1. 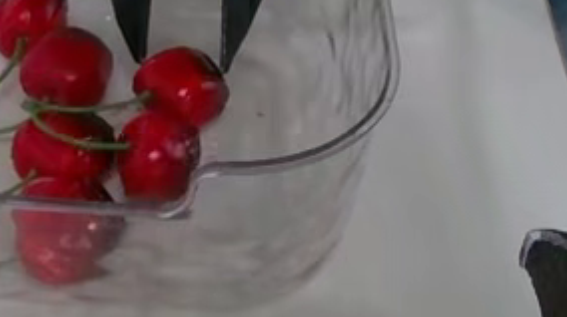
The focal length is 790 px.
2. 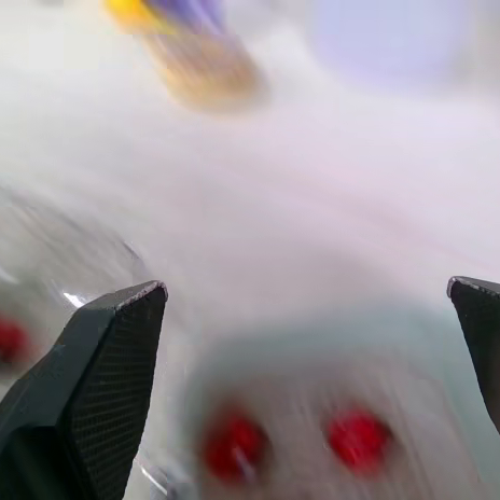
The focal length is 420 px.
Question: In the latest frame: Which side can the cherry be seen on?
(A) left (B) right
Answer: (B) right

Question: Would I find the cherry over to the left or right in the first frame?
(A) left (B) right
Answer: (A) left

